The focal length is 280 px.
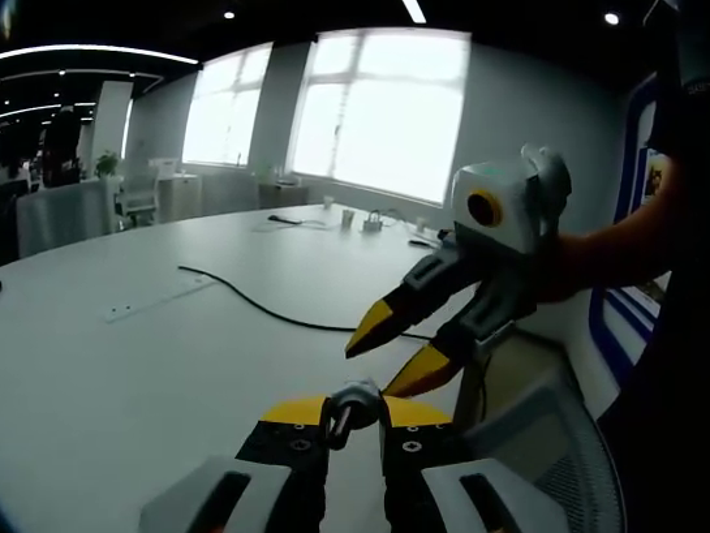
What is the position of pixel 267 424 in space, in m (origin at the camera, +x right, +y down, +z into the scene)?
(-0.030, 0.054, 0.081)

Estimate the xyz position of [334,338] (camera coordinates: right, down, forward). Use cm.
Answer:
(-3.9, 13.4, 50.6)

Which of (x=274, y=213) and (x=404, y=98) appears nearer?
(x=274, y=213)

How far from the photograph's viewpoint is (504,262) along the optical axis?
18.0 centimetres

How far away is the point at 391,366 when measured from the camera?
453mm

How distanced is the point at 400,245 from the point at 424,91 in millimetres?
1922

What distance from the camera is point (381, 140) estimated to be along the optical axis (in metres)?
2.582

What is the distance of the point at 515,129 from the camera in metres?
1.924

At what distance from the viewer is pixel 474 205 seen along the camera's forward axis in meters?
0.171

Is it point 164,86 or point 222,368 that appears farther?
point 164,86

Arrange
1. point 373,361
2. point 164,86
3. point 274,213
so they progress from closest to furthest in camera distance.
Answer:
point 373,361 → point 274,213 → point 164,86

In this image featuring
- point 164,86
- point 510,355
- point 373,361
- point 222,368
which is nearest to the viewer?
point 222,368

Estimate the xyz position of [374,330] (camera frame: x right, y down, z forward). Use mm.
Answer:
(14, 46, 197)

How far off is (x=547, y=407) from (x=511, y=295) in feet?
0.582

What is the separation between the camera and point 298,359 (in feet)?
1.408

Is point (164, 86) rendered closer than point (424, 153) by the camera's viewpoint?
No

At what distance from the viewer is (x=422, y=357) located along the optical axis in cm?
16.3

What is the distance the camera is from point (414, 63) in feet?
7.249

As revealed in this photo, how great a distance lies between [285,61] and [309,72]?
0.449m

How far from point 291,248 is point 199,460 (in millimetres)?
805

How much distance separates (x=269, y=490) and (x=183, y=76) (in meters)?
6.593

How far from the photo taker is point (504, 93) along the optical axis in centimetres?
186.9

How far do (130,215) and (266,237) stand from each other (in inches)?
117.63
